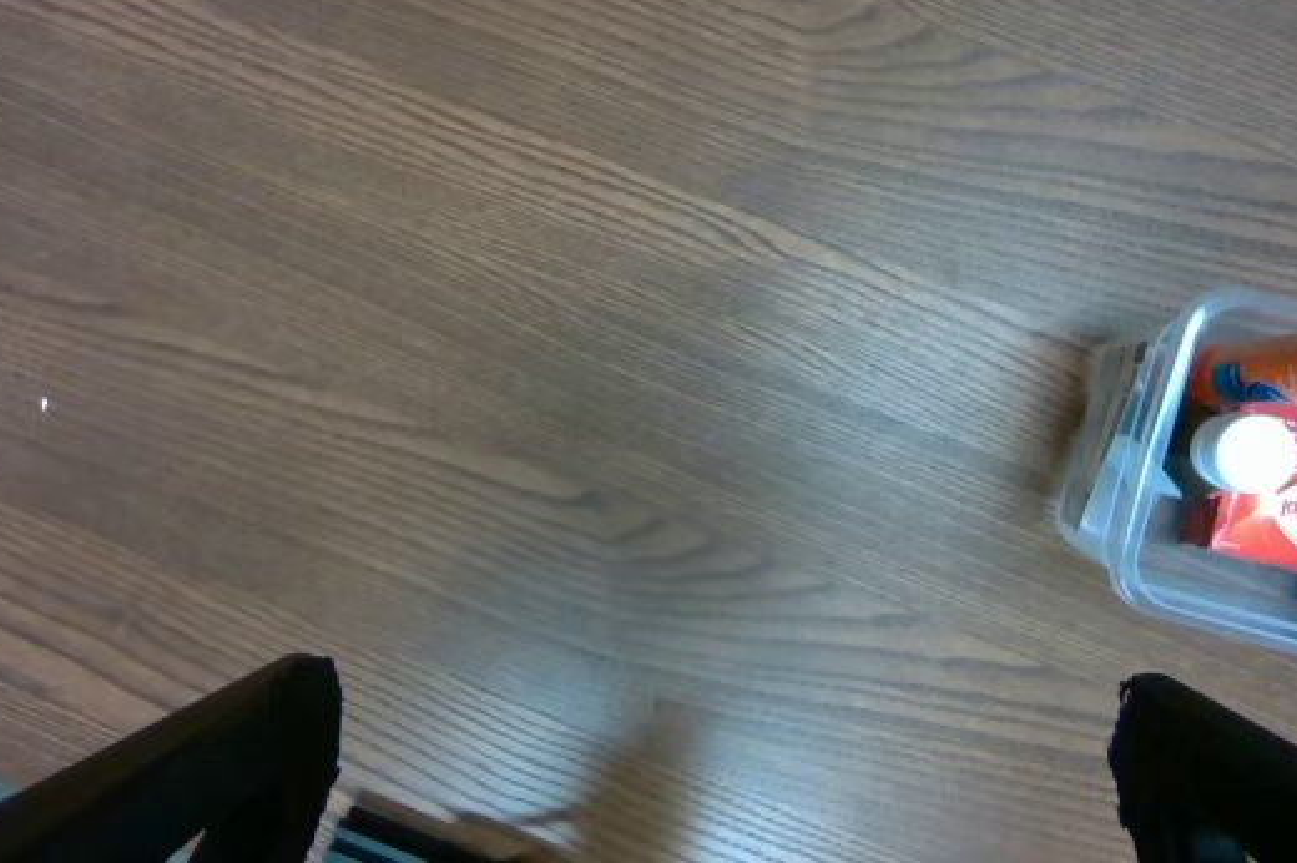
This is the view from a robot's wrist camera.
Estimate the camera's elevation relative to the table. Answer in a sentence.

The lens's height over the table is 0.419 meters.

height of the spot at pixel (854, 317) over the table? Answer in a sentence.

The spot at pixel (854, 317) is 0.000 meters above the table.

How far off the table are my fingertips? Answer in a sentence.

The tool tip's height over the table is 0.325 meters.

